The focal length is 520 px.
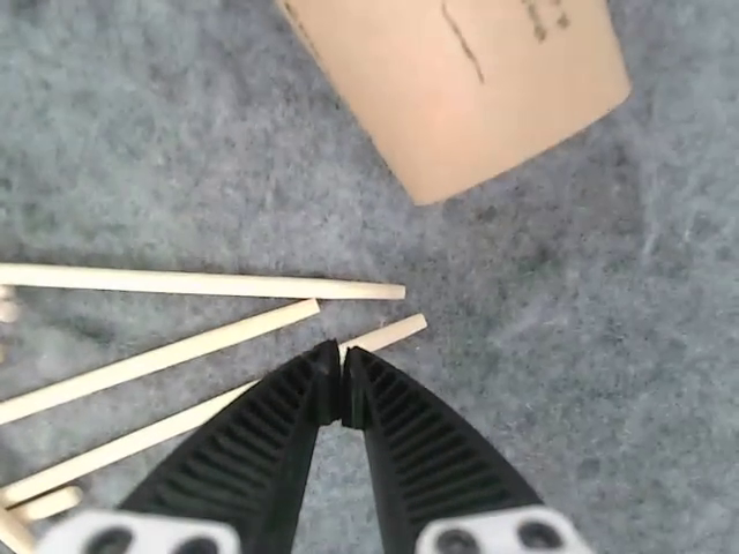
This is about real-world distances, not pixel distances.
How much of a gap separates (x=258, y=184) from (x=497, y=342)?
8.1 cm

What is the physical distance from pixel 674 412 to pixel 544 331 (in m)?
0.045

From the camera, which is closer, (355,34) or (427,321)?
(355,34)

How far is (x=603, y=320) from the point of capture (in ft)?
0.490

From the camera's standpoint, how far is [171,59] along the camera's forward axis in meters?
0.142

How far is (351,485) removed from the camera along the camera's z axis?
0.490 ft

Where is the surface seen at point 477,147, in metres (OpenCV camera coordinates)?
(0.018, -0.025, 0.098)

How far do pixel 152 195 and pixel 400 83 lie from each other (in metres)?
0.082

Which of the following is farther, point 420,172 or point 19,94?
point 19,94

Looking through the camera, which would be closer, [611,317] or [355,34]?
[355,34]

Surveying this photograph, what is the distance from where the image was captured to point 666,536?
6.04 inches

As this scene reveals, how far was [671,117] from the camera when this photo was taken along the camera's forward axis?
0.147 m

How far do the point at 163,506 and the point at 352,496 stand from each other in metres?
0.079

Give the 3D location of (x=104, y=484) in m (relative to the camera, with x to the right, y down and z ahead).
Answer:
(-0.078, 0.058, 0.147)

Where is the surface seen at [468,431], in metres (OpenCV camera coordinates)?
(0.016, 0.029, 0.098)

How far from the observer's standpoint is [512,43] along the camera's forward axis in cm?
9.1

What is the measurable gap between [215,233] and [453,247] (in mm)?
67

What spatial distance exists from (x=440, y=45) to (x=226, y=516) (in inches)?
3.35

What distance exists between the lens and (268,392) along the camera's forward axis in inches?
4.21

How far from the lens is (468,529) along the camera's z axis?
0.246ft

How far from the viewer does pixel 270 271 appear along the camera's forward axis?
147mm
